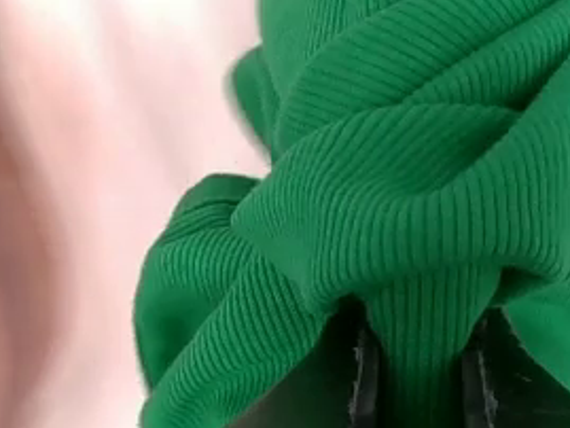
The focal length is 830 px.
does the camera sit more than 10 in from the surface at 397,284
Nope
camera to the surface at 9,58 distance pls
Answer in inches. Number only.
15
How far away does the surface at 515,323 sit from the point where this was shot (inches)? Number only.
5
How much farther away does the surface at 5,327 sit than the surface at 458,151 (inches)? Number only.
10
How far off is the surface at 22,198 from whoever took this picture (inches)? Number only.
15
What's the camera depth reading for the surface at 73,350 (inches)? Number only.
15
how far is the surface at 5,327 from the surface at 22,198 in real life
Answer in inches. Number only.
2
